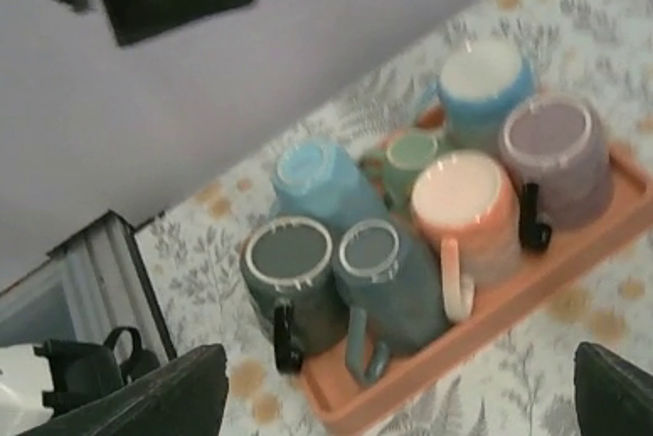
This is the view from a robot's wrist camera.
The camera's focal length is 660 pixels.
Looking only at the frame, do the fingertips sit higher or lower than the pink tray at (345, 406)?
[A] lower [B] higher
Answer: [B] higher
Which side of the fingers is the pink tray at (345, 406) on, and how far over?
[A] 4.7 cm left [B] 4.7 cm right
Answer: [A] 4.7 cm left
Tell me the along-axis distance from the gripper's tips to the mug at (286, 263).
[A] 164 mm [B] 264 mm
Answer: [B] 264 mm
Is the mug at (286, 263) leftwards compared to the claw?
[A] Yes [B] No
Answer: [A] Yes
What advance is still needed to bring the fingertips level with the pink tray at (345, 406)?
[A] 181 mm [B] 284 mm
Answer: [A] 181 mm
